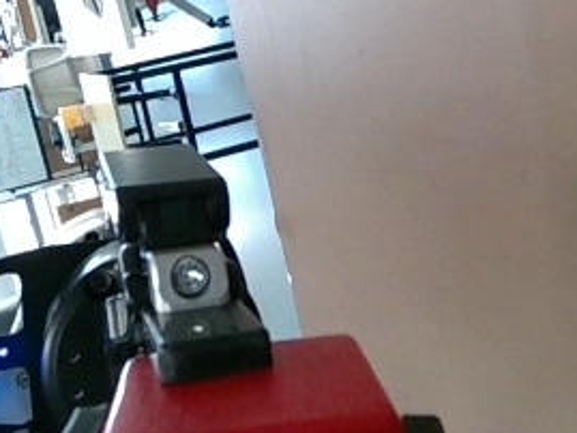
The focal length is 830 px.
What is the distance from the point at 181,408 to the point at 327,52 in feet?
3.104

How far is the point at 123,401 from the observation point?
0.502 feet

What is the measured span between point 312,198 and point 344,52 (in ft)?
1.018

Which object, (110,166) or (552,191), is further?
(552,191)

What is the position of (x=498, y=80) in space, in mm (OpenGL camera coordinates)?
(186, 120, -720)

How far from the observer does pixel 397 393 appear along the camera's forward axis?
115.8 centimetres

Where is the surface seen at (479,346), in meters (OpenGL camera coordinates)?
(0.205, -0.138, -0.895)

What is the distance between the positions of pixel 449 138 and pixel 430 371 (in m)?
0.340

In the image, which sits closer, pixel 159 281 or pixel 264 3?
pixel 159 281

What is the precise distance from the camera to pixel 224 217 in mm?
189

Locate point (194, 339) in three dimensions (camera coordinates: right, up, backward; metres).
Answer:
(-0.018, -0.023, -0.160)

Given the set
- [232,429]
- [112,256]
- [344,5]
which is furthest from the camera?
[344,5]

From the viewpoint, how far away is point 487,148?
771 millimetres

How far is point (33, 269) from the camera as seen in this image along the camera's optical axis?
0.321 m

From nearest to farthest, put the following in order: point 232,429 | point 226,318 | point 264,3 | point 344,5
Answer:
1. point 232,429
2. point 226,318
3. point 344,5
4. point 264,3

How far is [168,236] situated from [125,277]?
0.013m

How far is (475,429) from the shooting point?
37.95 inches

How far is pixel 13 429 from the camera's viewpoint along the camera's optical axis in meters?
0.302

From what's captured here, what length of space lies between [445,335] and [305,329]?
0.548 metres

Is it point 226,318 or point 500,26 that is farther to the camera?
point 500,26

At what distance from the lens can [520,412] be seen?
85.5cm

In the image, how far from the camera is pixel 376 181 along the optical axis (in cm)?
103.3

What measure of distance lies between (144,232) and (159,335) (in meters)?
0.028
